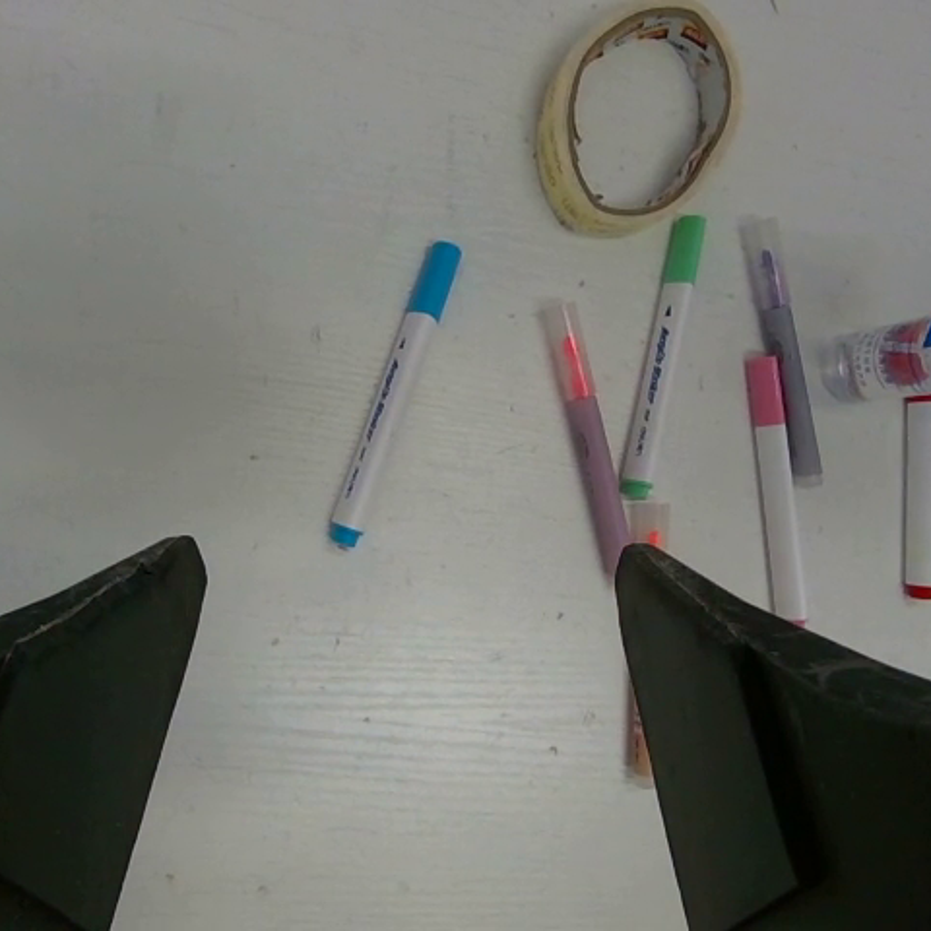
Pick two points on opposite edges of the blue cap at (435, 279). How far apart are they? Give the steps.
Actual size ≈ 3.0 cm
Endpoints: (423, 314), (449, 243)
Size in pixels = √((449 - 423)² + (314 - 243)²) = 76 px
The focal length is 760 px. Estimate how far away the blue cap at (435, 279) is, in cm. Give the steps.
Distance = focal length × actual size / size in pixels = 760 × 3.0 / 76 = 30.0 cm
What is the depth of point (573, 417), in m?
0.32
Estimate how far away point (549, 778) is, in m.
0.31
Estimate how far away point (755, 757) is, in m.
0.09
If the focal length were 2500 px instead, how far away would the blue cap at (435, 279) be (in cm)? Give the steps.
Distance = focal length × actual size / size in pixels = 2500 × 3.0 / 76 = 98.7 cm
